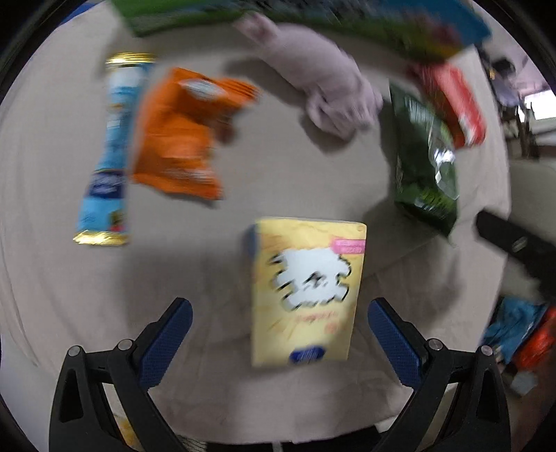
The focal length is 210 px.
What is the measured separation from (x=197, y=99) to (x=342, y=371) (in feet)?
0.764

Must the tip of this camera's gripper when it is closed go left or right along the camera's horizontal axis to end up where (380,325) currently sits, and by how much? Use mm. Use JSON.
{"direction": "right", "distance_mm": 51}

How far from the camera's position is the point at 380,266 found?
6.00 inches

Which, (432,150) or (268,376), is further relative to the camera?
(268,376)

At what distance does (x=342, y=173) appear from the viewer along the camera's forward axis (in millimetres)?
141

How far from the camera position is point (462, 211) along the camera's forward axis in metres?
0.157

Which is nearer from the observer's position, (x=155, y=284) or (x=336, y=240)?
(x=336, y=240)

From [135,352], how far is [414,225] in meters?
0.200

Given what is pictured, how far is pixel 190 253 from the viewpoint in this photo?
136 mm

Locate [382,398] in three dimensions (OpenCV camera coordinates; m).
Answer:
(0.121, 0.193, 0.178)

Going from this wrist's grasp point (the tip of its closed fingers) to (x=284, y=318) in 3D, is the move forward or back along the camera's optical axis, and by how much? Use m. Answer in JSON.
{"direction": "back", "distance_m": 0.020}

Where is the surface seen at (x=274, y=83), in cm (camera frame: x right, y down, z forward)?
(-0.5, -11.2, 12.8)

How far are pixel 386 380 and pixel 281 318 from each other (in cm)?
17.2

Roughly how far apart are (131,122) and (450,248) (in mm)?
302

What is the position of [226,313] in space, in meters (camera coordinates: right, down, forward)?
(-0.040, 0.056, 0.144)

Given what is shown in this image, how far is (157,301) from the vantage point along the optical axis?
137 mm

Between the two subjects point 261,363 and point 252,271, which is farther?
point 252,271

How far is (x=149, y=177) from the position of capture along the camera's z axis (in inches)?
4.65

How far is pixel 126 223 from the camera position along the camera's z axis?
12.8 centimetres

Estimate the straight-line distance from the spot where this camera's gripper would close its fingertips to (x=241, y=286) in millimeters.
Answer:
29

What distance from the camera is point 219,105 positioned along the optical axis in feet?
0.312

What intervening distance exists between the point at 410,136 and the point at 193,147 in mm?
148

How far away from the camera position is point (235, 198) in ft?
0.445

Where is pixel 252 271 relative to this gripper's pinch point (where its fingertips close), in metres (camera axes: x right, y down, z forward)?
(-0.019, -0.011, 0.012)
